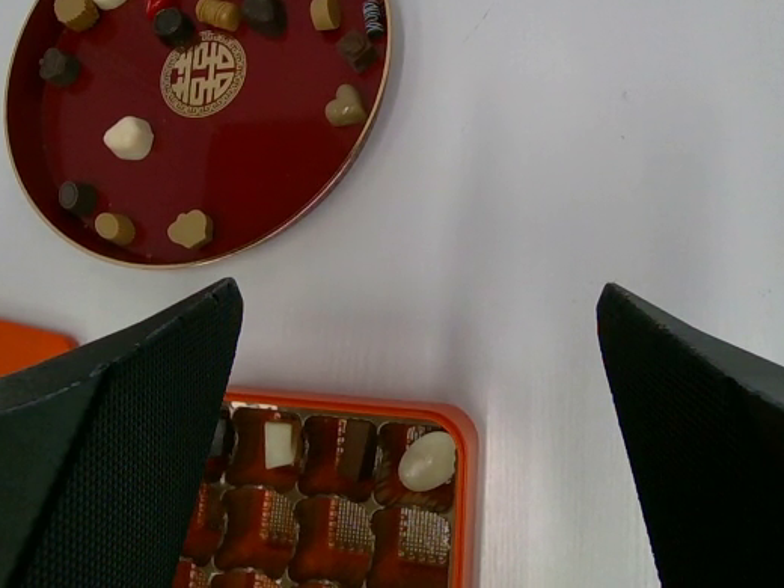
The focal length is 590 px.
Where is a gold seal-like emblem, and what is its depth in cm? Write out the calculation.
Position in the image: (202, 73)
Edge pixels: (166, 101), (242, 49)
Size in the image = √((242 - 166)² + (101 - 49)²) = 92 px
Actual size ≈ 6.9 cm
Distance = focal length × actual size / size in the image = 590 × 6.9 / 92 = 44.2 cm
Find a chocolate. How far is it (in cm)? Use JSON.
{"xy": [128, 136], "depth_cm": 41.9}
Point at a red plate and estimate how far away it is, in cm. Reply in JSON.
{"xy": [282, 174], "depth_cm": 40.6}
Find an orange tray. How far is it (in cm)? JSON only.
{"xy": [466, 469], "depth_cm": 29.6}
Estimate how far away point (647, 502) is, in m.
0.117
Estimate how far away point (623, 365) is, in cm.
13.1
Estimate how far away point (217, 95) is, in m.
0.431
